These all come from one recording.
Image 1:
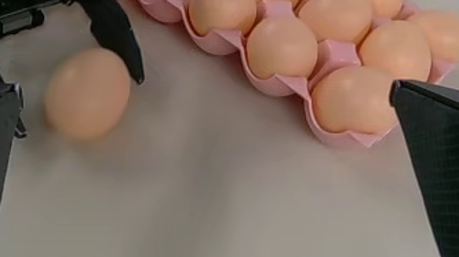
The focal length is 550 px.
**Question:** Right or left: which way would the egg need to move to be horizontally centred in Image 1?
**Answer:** right

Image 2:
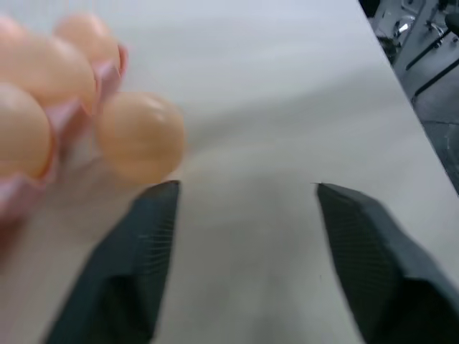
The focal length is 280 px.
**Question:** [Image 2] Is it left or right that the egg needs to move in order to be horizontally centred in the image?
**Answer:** right

